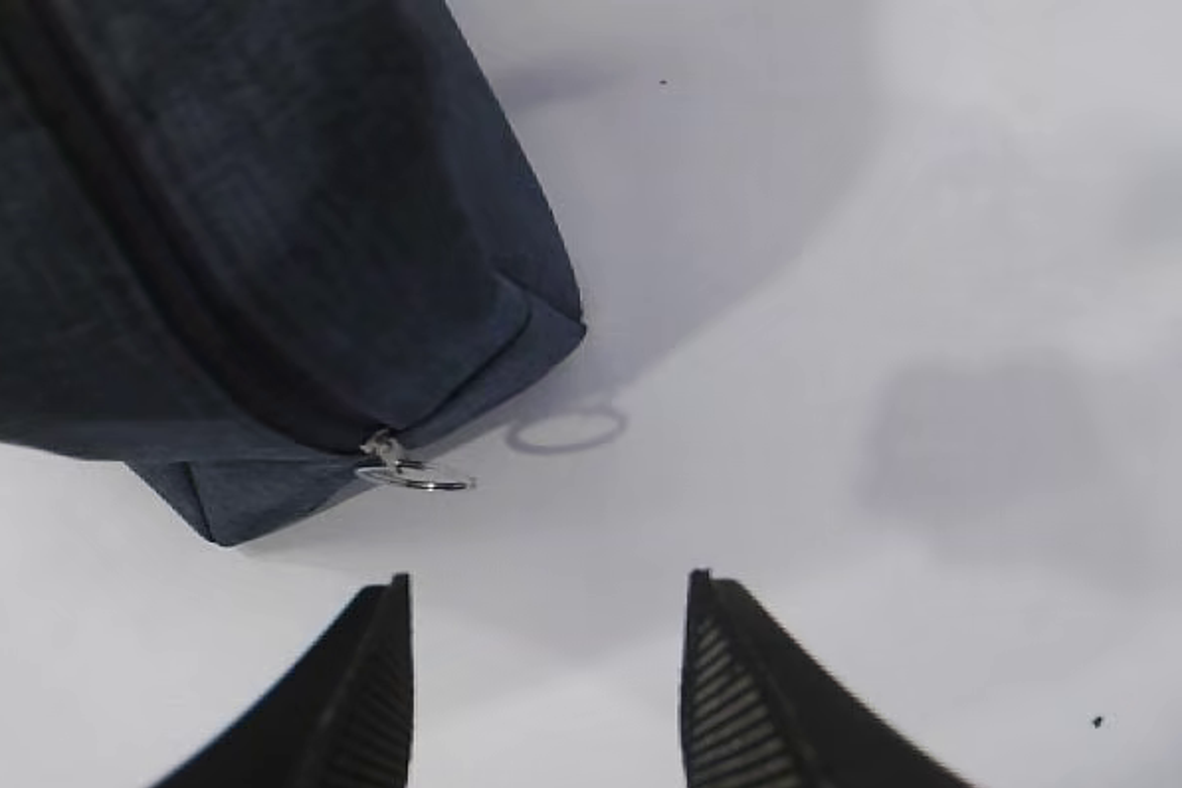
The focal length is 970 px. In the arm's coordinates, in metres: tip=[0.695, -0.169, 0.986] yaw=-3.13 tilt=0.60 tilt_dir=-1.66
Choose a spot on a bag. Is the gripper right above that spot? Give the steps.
Bag: at (268, 321)
Going straight down, the gripper lands at: (491, 618)
Gap right in the image ≈ -0.042 m
Gap up in the image ≈ 0.051 m
Image right, in the arm's axes = (cos(yaw), sin(yaw)) = (cos(-3.13), sin(-3.13)) = (-1.000, -0.012)
Image up, in the arm's axes = (-sin(yaw), cos(yaw)) = (0.012, -1.000)
Move = gap right × image right + gap up × image up = -0.042 × (-1.000, -0.012) + 0.051 × (0.012, -1.000) = (0.043, -0.050) m
New position = tip + move = (0.695, -0.169) + (0.043, -0.050) = (0.738, -0.219) m
Distance to move = √(0.043² + (-0.050)²) = 0.066 m
Lined up (within 0.02 m)? 0.066 ≥ 0.02, so no
